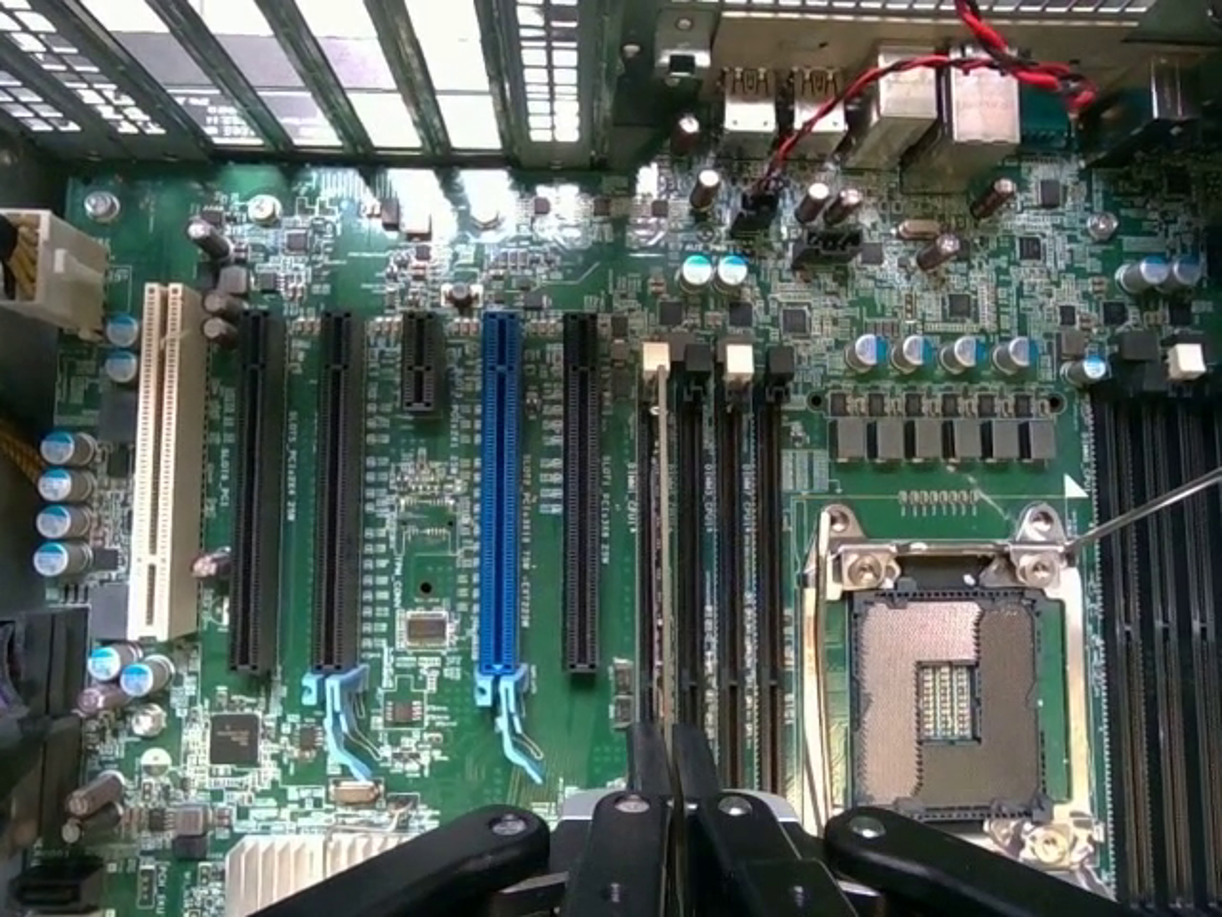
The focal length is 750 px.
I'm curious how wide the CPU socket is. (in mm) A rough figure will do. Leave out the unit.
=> 49
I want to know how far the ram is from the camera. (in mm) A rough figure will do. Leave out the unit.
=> 195
